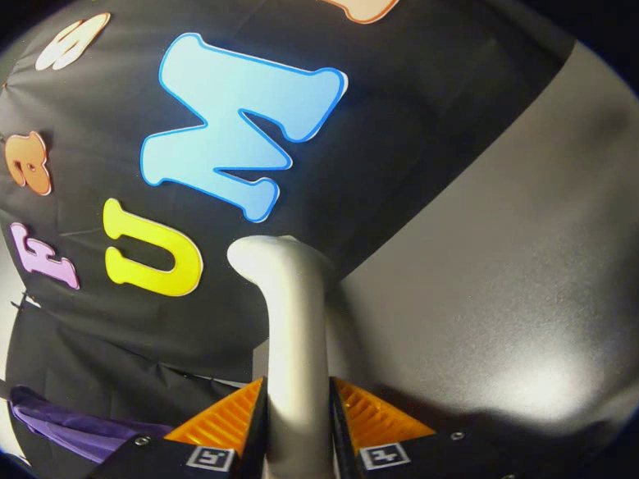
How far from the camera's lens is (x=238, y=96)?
13.84 inches

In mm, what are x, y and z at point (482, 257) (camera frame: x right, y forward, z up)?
(80, 114, -8)

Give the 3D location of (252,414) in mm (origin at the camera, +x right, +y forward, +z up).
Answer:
(-28, 89, -85)

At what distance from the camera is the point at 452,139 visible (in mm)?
398

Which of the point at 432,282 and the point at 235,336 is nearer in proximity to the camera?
the point at 432,282

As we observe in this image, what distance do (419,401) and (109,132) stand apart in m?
0.619

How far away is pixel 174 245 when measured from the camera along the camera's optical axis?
21.97 inches

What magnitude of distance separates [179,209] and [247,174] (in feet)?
0.583

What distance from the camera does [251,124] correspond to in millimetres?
388

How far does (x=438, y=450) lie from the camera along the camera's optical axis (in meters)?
0.052

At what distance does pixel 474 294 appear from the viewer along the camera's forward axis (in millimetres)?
111

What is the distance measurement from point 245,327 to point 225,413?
748mm

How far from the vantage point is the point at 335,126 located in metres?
0.395

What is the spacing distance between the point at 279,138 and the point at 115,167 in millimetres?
346

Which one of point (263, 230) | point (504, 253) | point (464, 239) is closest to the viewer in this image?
point (504, 253)

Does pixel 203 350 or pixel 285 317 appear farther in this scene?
pixel 203 350

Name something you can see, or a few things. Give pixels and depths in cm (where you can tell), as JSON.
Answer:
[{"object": "garment steamer", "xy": [295, 346], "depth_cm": 12.2}, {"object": "black cloth wall", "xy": [420, 125], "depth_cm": 38.8}, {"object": "bare grey panel", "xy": [527, 289], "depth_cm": 8.7}, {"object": "purple garment", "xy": [71, 430]}]

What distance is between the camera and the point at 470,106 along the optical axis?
35.2 centimetres
